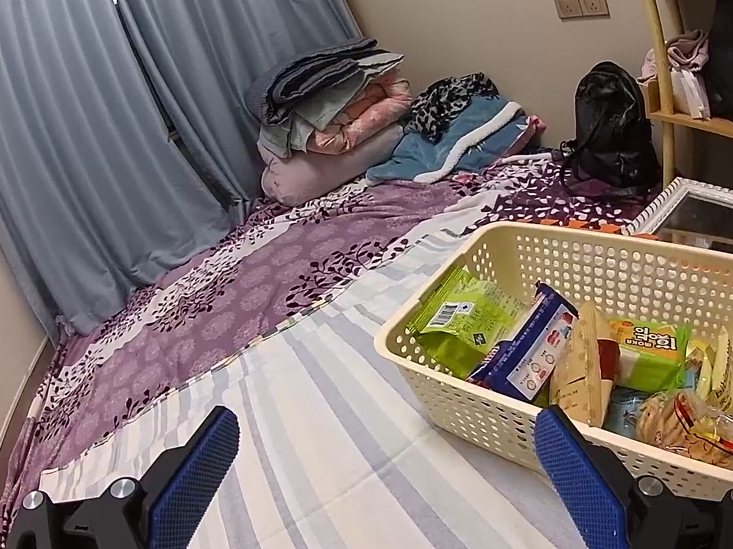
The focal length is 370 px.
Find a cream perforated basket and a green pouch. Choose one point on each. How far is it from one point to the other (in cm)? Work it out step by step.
Cream perforated basket: pixel (629, 277), depth ~ 27.5 cm
Green pouch: pixel (469, 312), depth ~ 28.2 cm
Difference in the image plane ~ 15.4 cm
Depth difference = 28.2 - 27.5 = 0.7 cm
Distance = sqrt(difference in the image plane**2 + depth difference**2) = sqrt(15.4**2 + 0.7**2) = 15.4 cm
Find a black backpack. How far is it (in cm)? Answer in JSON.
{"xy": [613, 149], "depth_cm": 69.6}
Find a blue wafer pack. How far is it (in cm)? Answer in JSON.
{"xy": [519, 367], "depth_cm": 24.0}
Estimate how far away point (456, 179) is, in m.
1.07
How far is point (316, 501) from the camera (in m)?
0.29
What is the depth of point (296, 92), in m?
1.07
